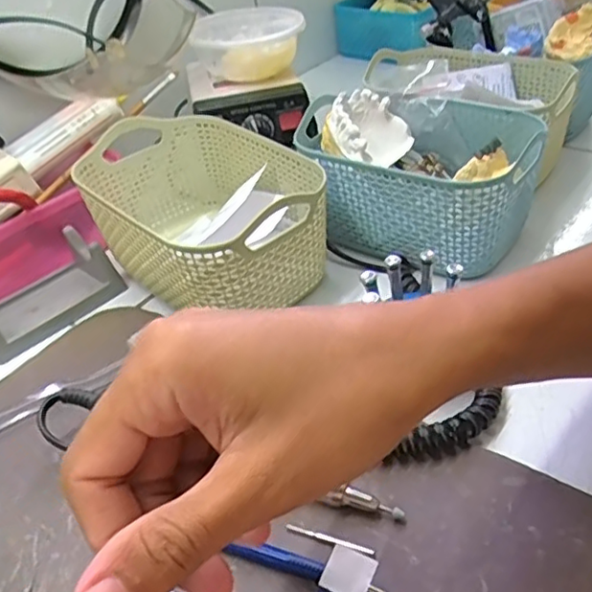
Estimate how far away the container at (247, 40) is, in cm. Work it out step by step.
Edge pixels: (188, 37), (304, 30)
Real size ≈ 10.4 cm
Size in the image = √((304 − 188)² + (37 − 30)²) = 116 px
Focal length ≈ 610 px
Distance = focal length × real size ÷ size in the image = 610 × 10.4 ÷ 116 = 54.7 cm
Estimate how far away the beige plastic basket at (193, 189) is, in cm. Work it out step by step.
Edge pixels: (72, 179), (326, 179)
Real size ≈ 17.7 cm
Size in the image = 326 − 72 = 254 px
Distance = focal length × real size ÷ size in the image = 610 × 17.7 ÷ 254 = 42.5 cm
